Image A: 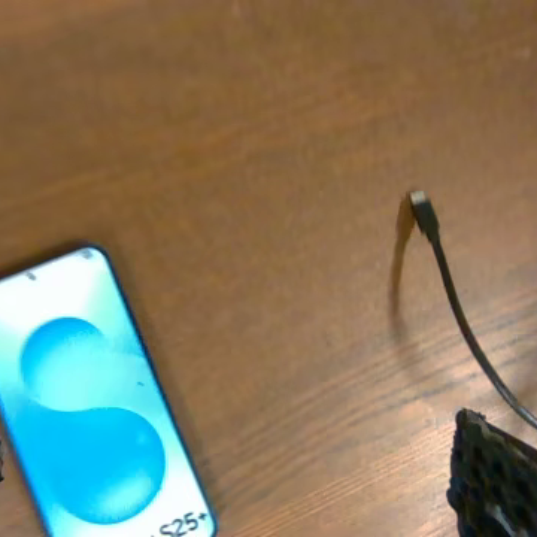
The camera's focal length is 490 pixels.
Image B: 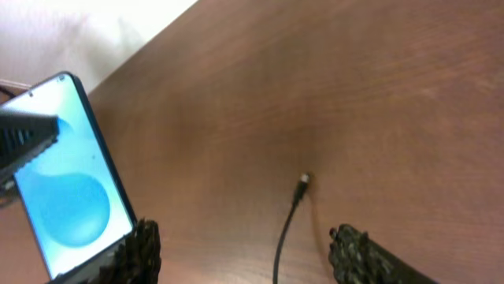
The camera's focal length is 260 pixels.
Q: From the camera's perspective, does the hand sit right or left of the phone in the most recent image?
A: right
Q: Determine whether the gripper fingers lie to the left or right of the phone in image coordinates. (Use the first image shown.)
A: right
